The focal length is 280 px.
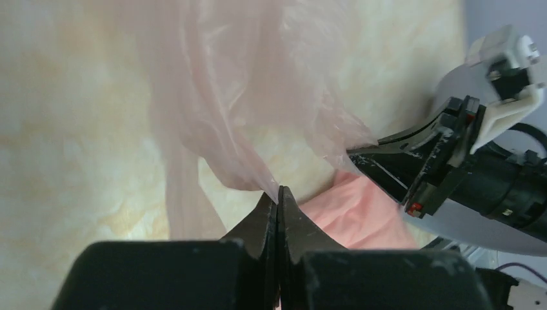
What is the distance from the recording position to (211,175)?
0.325 meters

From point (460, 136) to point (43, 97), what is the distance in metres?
0.347

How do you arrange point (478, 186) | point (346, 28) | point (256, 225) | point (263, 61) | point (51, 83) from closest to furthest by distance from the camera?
point (256, 225)
point (478, 186)
point (51, 83)
point (263, 61)
point (346, 28)

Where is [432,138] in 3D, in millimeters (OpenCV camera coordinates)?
(124, -13, 223)

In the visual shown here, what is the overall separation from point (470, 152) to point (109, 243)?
23.7cm

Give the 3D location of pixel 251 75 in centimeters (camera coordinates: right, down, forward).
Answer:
(-3.3, -9.9, 34.6)

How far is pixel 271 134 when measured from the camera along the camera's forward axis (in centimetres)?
36.7

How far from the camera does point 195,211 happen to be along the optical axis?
31.5 centimetres

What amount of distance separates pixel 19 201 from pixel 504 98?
0.380 metres

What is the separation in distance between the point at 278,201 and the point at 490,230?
53.6cm

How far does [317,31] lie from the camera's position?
40.5 centimetres

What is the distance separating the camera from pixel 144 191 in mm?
286

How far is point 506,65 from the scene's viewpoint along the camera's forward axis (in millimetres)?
170

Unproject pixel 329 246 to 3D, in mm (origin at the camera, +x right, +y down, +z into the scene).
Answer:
(15, 26, 80)

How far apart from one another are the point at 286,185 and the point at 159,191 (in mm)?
164

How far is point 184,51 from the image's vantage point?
300 millimetres

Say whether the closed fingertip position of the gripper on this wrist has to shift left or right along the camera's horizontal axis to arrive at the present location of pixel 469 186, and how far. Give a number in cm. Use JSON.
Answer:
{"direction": "right", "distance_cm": 15.4}

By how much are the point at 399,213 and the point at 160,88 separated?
0.428 metres

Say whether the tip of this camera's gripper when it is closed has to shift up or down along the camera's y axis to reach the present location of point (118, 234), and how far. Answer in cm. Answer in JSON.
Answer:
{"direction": "down", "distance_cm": 5.9}

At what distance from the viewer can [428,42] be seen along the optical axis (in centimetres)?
56.9

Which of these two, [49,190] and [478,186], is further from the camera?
[49,190]

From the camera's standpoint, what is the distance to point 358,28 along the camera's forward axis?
17.87 inches

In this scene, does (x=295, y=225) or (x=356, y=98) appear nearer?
(x=295, y=225)

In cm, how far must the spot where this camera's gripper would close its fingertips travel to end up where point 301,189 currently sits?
25.2

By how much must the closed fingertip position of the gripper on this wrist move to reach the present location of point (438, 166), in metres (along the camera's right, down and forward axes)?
(0.132, -0.010, 0.078)

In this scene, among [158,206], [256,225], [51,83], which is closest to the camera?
[256,225]

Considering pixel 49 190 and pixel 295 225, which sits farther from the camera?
pixel 49 190
